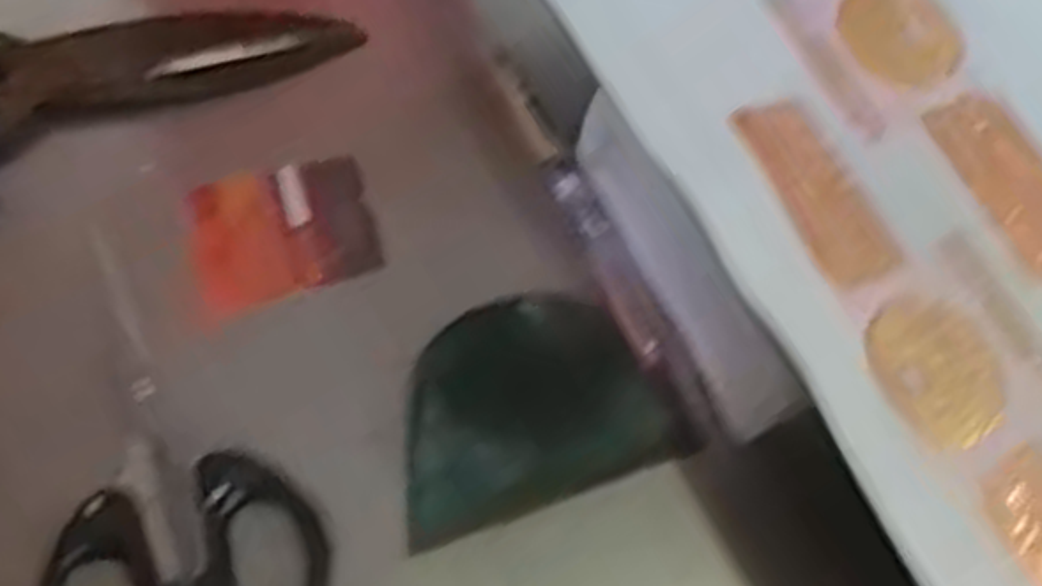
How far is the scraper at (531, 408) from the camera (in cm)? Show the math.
Edges: (406, 536), (690, 427)
Actual span ~ 8.6 cm
Span in pixels = sqrt((690 - 406)**2 + (536 - 427)**2) = 304 px
Focal length ~ 1260 px
Depth = focal length * actual span / span in pixels = 1260 * 8.6 / 304 = 35.6 cm
